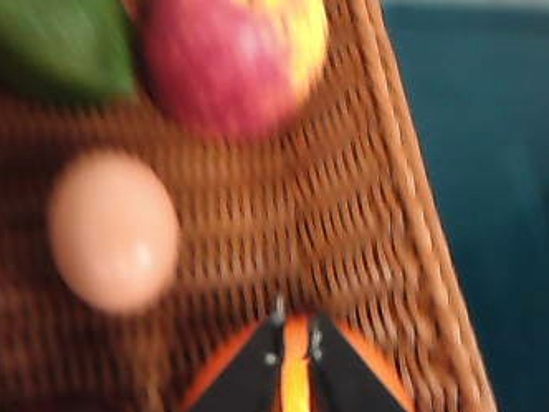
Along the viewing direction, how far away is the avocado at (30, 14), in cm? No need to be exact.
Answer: roughly 26 cm
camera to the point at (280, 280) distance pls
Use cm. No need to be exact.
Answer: roughly 31 cm
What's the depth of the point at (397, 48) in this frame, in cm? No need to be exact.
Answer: roughly 39 cm
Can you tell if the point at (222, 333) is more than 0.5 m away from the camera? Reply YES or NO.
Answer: NO
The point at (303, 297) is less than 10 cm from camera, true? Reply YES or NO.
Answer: NO
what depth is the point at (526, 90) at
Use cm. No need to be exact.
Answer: roughly 41 cm
